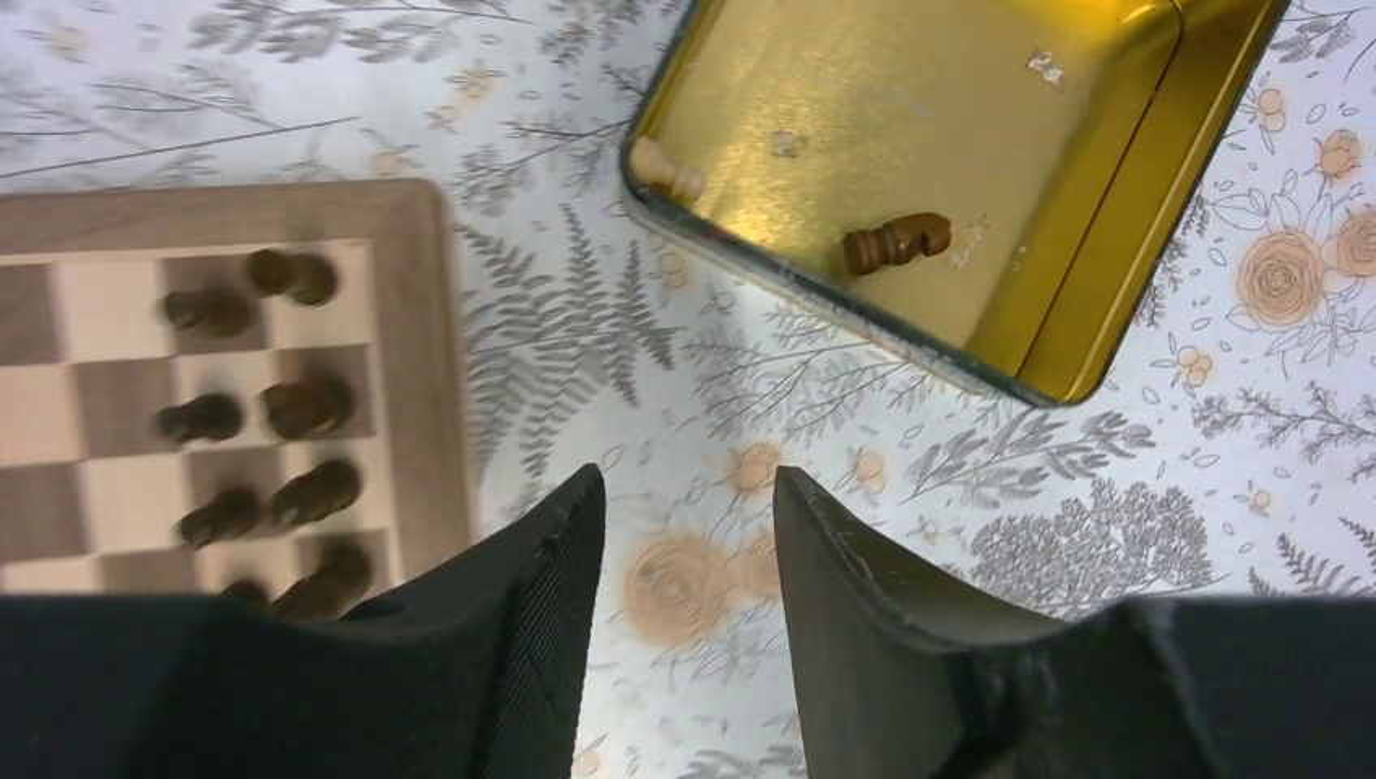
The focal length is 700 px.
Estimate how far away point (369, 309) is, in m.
0.225
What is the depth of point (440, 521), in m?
0.234
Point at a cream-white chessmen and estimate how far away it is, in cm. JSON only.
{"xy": [656, 169], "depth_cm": 21.3}
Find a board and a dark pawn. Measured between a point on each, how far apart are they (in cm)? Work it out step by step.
Board: at (103, 486), depth ≈ 21.9 cm
Dark pawn: at (299, 276), depth ≈ 20.0 cm
Gap in the image plane ≈ 9.7 cm
Depth gap = 21.9 − 20.0 = 1.9 cm
Distance = √(gap in the image plane² + depth gap²) = √(9.7² + 1.9²) = 9.9 cm
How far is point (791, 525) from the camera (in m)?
0.125
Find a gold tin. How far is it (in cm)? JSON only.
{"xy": [1014, 114], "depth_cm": 26.6}
